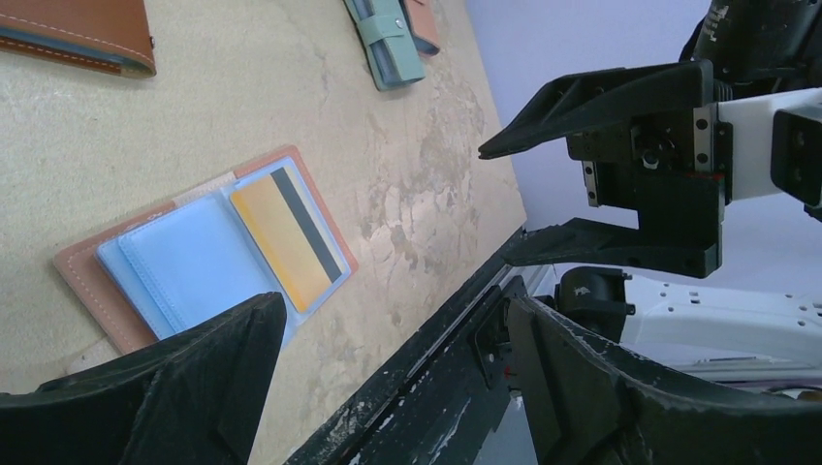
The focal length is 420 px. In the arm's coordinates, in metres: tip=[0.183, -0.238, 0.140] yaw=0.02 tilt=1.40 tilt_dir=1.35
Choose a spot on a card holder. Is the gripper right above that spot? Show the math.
Card holder: pixel (87, 276)
Going straight down, the gripper lands at: (194, 341)
Offset right in the image ≈ -0.056 m
Offset up in the image ≈ 0.018 m
Image right, in the arm's axes = (cos(yaw), sin(yaw)) = (cos(0.02), sin(0.02)) = (1.000, 0.020)
Image up, in the arm's axes = (-sin(yaw), cos(yaw)) = (-0.020, 1.000)
Move = offset right · image right + offset up · image up = -0.056 · (1.000, 0.020) + 0.018 · (-0.020, 1.000) = (-0.056, 0.017) m
Goal = tip + move = (0.183, -0.238) + (-0.056, 0.017) = (0.127, -0.221) m
Distance to move = √((-0.056)² + 0.017²) = 0.059 m
Lined up (within 0.02 m)? 0.059 ≥ 0.02, so no
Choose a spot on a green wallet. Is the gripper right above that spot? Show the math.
Green wallet: pixel (388, 44)
Going straight down, the gripper lands at: (194, 341)
Offset right in the image ≈ 0.098 m
Offset up in the image ≈ 0.288 m
Image right, in the arm's axes = (cos(yaw), sin(yaw)) = (cos(0.02), sin(0.02)) = (1.000, 0.020)
Image up, in the arm's axes = (-sin(yaw), cos(yaw)) = (-0.020, 1.000)
Move = offset right · image right + offset up · image up = 0.098 · (1.000, 0.020) + 0.288 · (-0.020, 1.000) = (0.092, 0.290) m
Goal = tip + move = (0.183, -0.238) + (0.092, 0.290) = (0.275, 0.052) m
Distance to move = √(0.092² + 0.290²) = 0.304 m
Lined up (within 0.02 m)? 0.304 ≥ 0.02, so no
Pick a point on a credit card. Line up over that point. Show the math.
Credit card: pixel (283, 237)
Going straight down, the gripper lands at: (194, 341)
Offset right in the image ≈ 0.035 m
Offset up in the image ≈ 0.070 m
Image right, in the arm's axes = (cos(yaw), sin(yaw)) = (cos(0.02), sin(0.02)) = (1.000, 0.020)
Image up, in the arm's axes = (-sin(yaw), cos(yaw)) = (-0.020, 1.000)
Move = offset right · image right + offset up · image up = 0.035 · (1.000, 0.020) + 0.070 · (-0.020, 1.000) = (0.034, 0.071) m
Goal = tip + move = (0.183, -0.238) + (0.034, 0.071) = (0.217, -0.167) m
Distance to move = √(0.034² + 0.071²) = 0.079 m
Lined up to begin with (within 0.02 m)? 0.079 ≥ 0.02, so no
